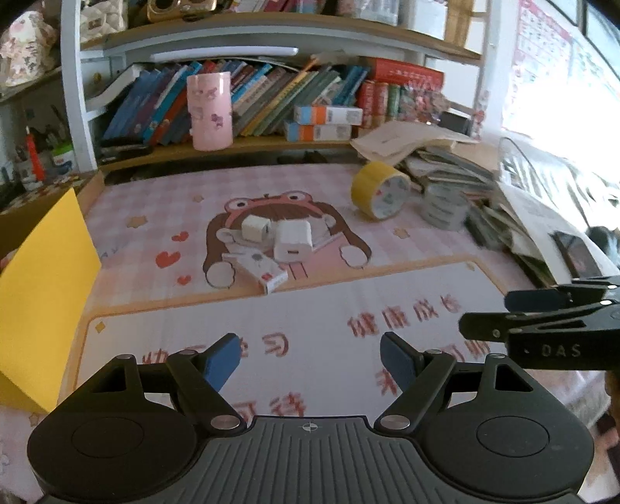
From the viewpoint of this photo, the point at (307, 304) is 29.0 cm away.
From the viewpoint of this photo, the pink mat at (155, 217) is 40.1 cm away.
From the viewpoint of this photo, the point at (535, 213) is 39.2 cm away.
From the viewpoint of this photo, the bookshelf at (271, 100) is 56.0 cm away.
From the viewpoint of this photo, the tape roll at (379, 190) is 40.3 cm away.
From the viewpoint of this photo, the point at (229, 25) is 43.3 cm away.
